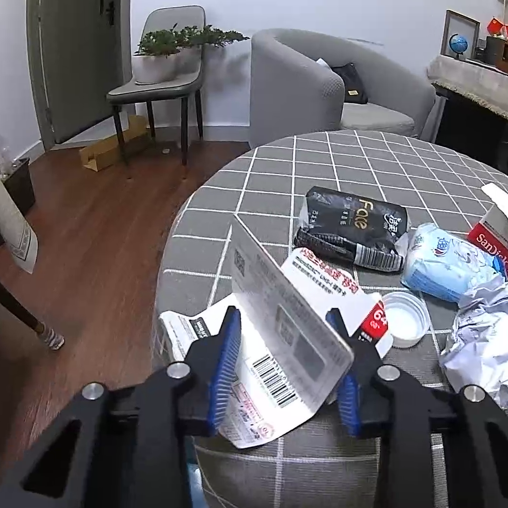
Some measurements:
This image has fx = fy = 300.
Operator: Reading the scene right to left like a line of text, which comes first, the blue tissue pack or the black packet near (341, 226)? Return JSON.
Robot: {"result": "the blue tissue pack"}
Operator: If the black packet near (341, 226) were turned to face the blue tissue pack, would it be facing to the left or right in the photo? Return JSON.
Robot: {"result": "right"}
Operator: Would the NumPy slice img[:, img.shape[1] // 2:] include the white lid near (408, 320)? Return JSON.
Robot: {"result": "yes"}
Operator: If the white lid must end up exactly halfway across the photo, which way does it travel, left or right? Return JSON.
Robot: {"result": "left"}
